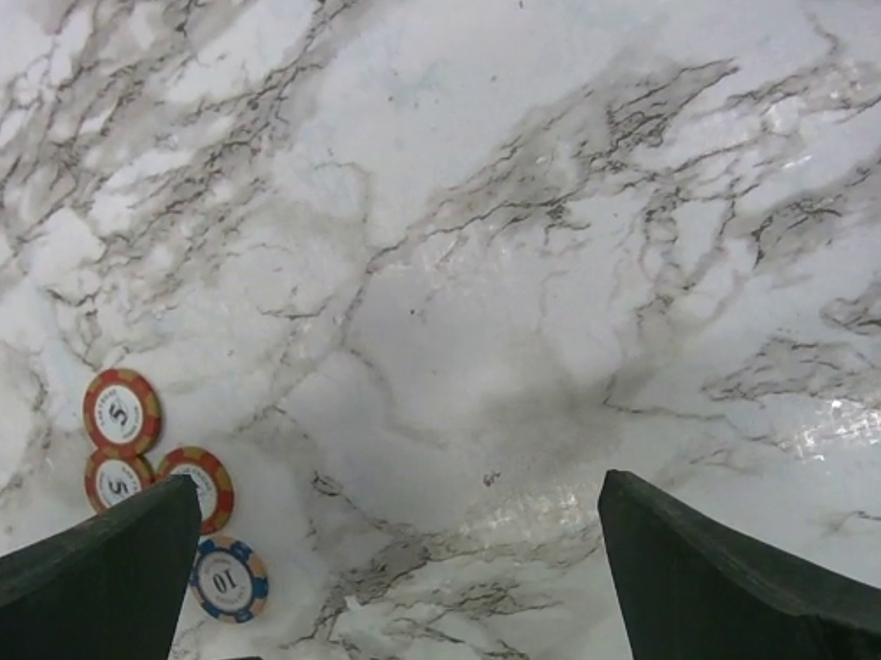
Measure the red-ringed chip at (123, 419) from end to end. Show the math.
True size: about 3.9 cm
Endpoints: (123, 368), (123, 456)
Size in pixels = 456 - 368 = 88 px
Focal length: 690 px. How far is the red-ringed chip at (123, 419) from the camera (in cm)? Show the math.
Depth = focal length * true size / size in pixels = 690 * 3.9 / 88 = 30.6 cm
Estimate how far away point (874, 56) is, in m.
0.19
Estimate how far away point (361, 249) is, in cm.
25.5
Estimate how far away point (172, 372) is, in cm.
29.4
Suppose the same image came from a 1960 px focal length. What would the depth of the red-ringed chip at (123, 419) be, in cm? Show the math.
Depth = focal length * true size / size in pixels = 1960 * 3.9 / 88 = 86.9 cm
